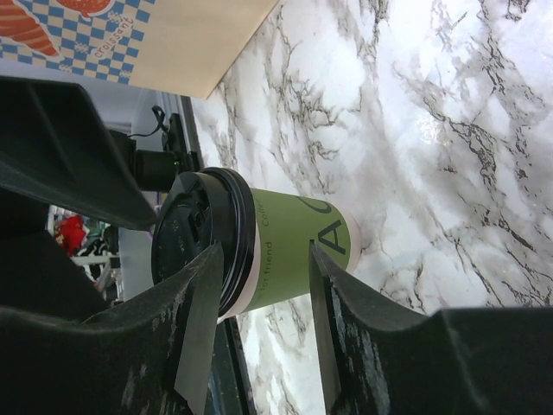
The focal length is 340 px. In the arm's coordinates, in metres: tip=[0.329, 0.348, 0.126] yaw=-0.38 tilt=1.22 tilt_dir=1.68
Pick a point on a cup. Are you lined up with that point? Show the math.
Cup: at (263, 228)
Spot straight below the gripper: (407, 249)
Offset right in the picture ≈ -0.026 m
Offset up in the picture ≈ 0.012 m
Picture right, in the arm's axes = (cos(yaw), sin(yaw)) = (cos(-0.38), sin(-0.38)) = (0.929, -0.371)
Picture up, in the arm's axes = (-sin(yaw), cos(yaw)) = (0.371, 0.929)
Move = offset right × picture right + offset up × picture up = -0.026 × (0.929, -0.371) + 0.012 × (0.371, 0.929) = (-0.020, 0.021) m
Goal = tip + move = (0.329, 0.348) + (-0.020, 0.021) = (0.309, 0.369) m
Distance to move = √((-0.020)² + 0.021²) = 0.029 m
Lined up (within 0.02 m)? 0.029 ≥ 0.02, so no
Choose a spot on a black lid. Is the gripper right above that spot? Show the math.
Black lid: at (208, 207)
Spot straight below the gripper: (407, 249)
Offset right in the picture ≈ -0.036 m
Offset up in the picture ≈ 0.022 m
Picture right, in the arm's axes = (cos(yaw), sin(yaw)) = (cos(-0.38), sin(-0.38)) = (0.929, -0.371)
Picture up, in the arm's axes = (-sin(yaw), cos(yaw)) = (0.371, 0.929)
Move = offset right × picture right + offset up × picture up = -0.036 × (0.929, -0.371) + 0.022 × (0.371, 0.929) = (-0.025, 0.034) m
Goal = tip + move = (0.329, 0.348) + (-0.025, 0.034) = (0.304, 0.382) m
Distance to move = √((-0.025)² + 0.034²) = 0.042 m
Lined up (within 0.02 m)? 0.042 ≥ 0.02, so no
